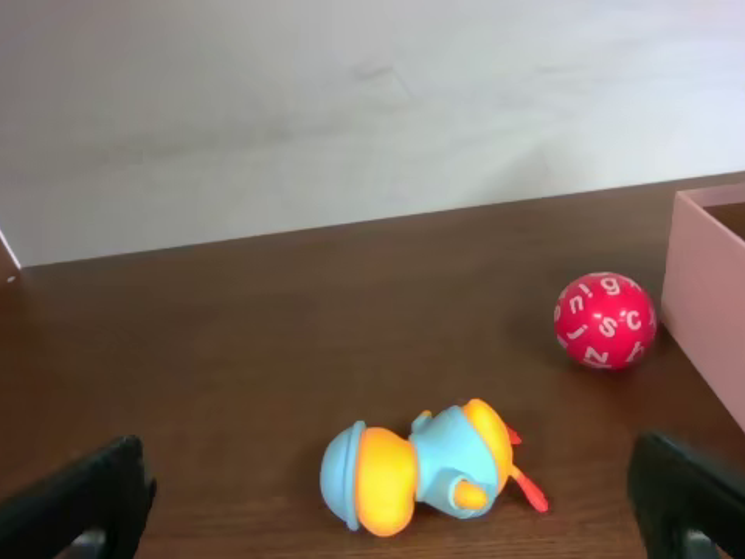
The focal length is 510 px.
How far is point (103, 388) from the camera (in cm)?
41.4
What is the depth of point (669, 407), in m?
0.309
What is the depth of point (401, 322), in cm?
43.3
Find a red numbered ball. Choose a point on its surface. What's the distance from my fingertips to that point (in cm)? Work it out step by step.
Where the fingertips would meet: pixel (389, 459), depth: about 9.5 cm
Red numbered ball: pixel (604, 311), depth: about 31.8 cm
Ahead = object depth - fingertip depth = 31.8 - 9.5 = 22.3 cm
Right of the fingertips: about 13.4 cm
Down from the fingertips: about -1.5 cm
Total distance = sqrt(ahead^2 + right^2 + down^2) = sqrt(22.3^2 + 13.4^2 + (-1.5)^2) = 26.1 cm
